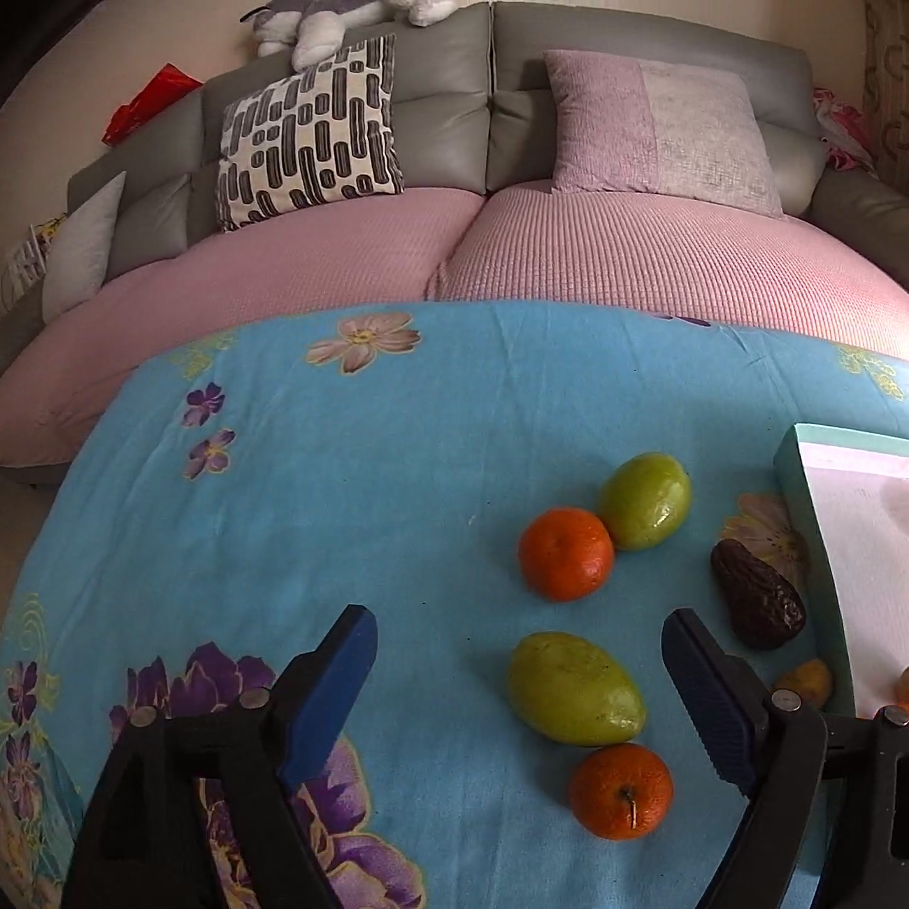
In reality, the orange at pixel (564, 550) is four centimetres wide.
Of the two, the orange at pixel (564, 550) and the green fruit at pixel (568, 689), the farther is the orange.
